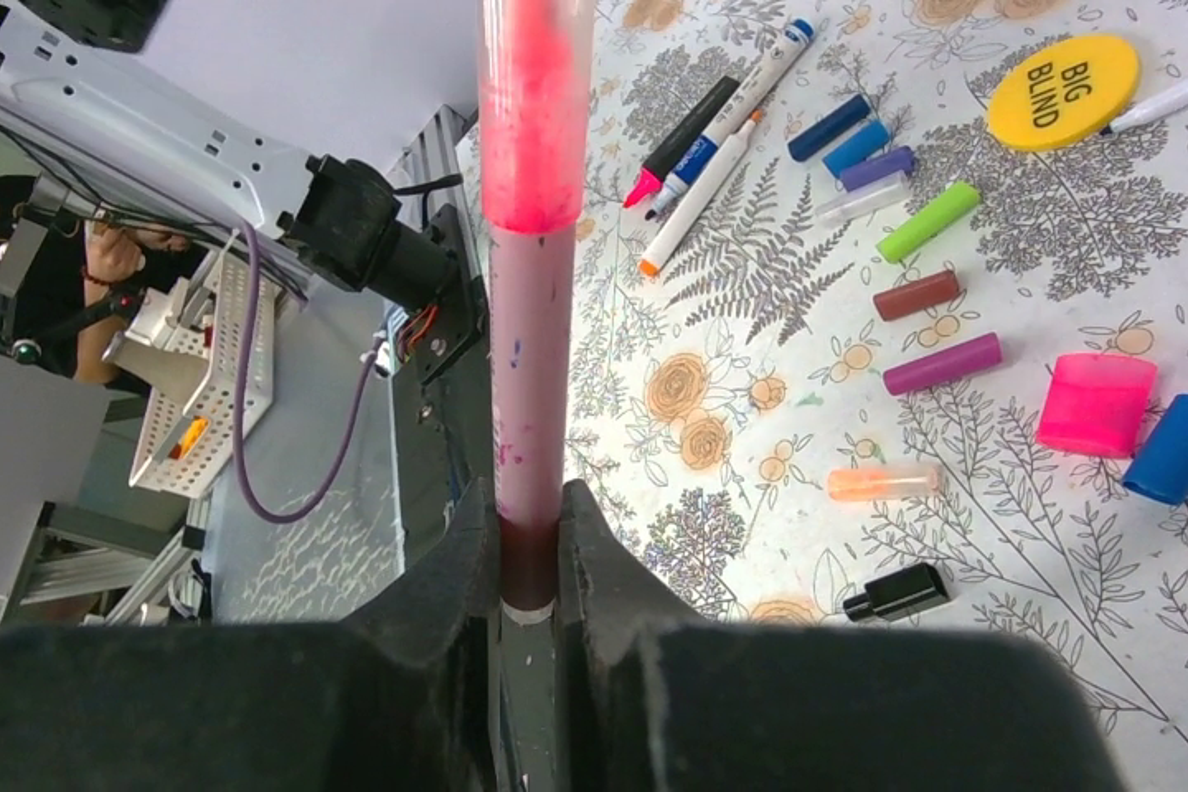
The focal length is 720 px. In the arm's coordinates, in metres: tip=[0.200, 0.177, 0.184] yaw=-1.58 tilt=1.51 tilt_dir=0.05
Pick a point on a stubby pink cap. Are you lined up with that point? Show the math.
Stubby pink cap: at (1098, 388)
Where the gripper would land if it went straight down: (895, 656)
Error right in the image: about 0.090 m
Error up in the image: about 0.063 m
Image right, in the arm's axes = (cos(yaw), sin(yaw)) = (cos(-1.58), sin(-1.58)) = (-0.009, -1.000)
Image up, in the arm's axes = (-sin(yaw), cos(yaw)) = (1.000, -0.009)
Move = error right * image right + error up * image up = 0.090 * (-0.009, -1.000) + 0.063 * (1.000, -0.009) = (0.062, -0.091) m
Target = tip + move = (0.200, 0.177) + (0.062, -0.091) = (0.262, 0.086) m
Distance to move = sqrt(0.062^2 + (-0.091)^2) = 0.110 m
Lined up (within 0.02 m)? 0.110 >= 0.02, so no
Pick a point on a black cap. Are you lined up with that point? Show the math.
Black cap: at (905, 593)
Where the gripper would land if it went straight down: (895, 656)
Error right in the image: about 0.012 m
Error up in the image: about 0.017 m
Image right, in the arm's axes = (cos(yaw), sin(yaw)) = (cos(-1.58), sin(-1.58)) = (-0.009, -1.000)
Image up, in the arm's axes = (-sin(yaw), cos(yaw)) = (1.000, -0.009)
Move = error right * image right + error up * image up = 0.012 * (-0.009, -1.000) + 0.017 * (1.000, -0.009) = (0.017, -0.012) m
Target = tip + move = (0.200, 0.177) + (0.017, -0.012) = (0.217, 0.165) m
Distance to move = sqrt(0.017^2 + (-0.012)^2) = 0.021 m
Lined up (within 0.02 m)? 0.021 >= 0.02, so no
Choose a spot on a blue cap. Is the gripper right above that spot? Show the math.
Blue cap: at (1182, 446)
Where the gripper would land if it went straight down: (895, 656)
Error right in the image: about 0.101 m
Error up in the image: about 0.037 m
Image right, in the arm's axes = (cos(yaw), sin(yaw)) = (cos(-1.58), sin(-1.58)) = (-0.009, -1.000)
Image up, in the arm's axes = (-sin(yaw), cos(yaw)) = (1.000, -0.009)
Move = error right * image right + error up * image up = 0.101 * (-0.009, -1.000) + 0.037 * (1.000, -0.009) = (0.036, -0.101) m
Target = tip + move = (0.200, 0.177) + (0.036, -0.101) = (0.236, 0.076) m
Distance to move = sqrt(0.036^2 + (-0.101)^2) = 0.107 m
Lined up (within 0.02 m)? 0.107 >= 0.02, so no
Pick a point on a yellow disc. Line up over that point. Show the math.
Yellow disc: at (1065, 91)
Where the gripper would land if it went straight down: (895, 656)
Error right in the image: about 0.128 m
Error up in the image: about 0.192 m
Image right, in the arm's axes = (cos(yaw), sin(yaw)) = (cos(-1.58), sin(-1.58)) = (-0.009, -1.000)
Image up, in the arm's axes = (-sin(yaw), cos(yaw)) = (1.000, -0.009)
Move = error right * image right + error up * image up = 0.128 * (-0.009, -1.000) + 0.192 * (1.000, -0.009) = (0.191, -0.130) m
Target = tip + move = (0.200, 0.177) + (0.191, -0.130) = (0.391, 0.047) m
Distance to move = sqrt(0.191^2 + (-0.130)^2) = 0.231 m
Lined up before moving (within 0.02 m)? 0.231 >= 0.02, so no
